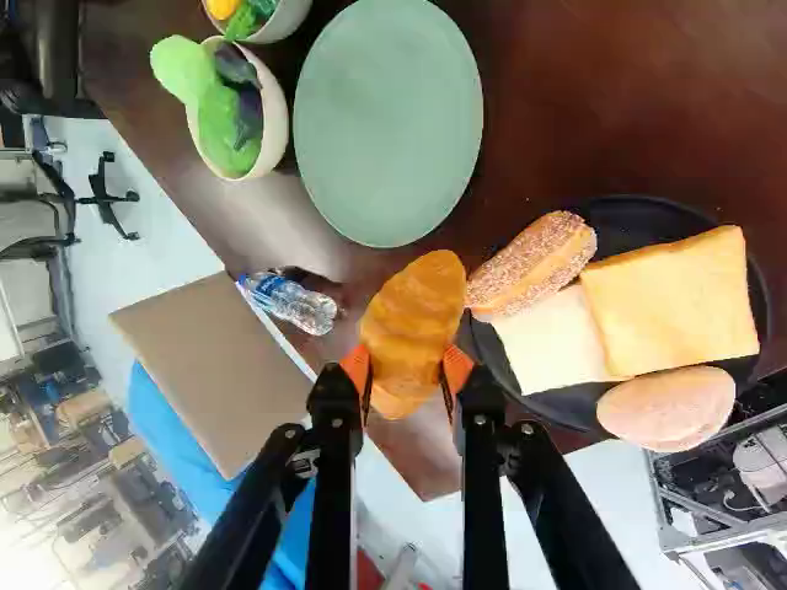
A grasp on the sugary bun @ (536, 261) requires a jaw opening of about 61 millimetres.
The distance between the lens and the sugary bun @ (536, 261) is 258 millimetres.
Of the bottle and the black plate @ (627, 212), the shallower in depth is the black plate.
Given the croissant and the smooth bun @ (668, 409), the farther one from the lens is the smooth bun.
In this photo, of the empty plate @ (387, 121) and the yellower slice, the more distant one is the empty plate.
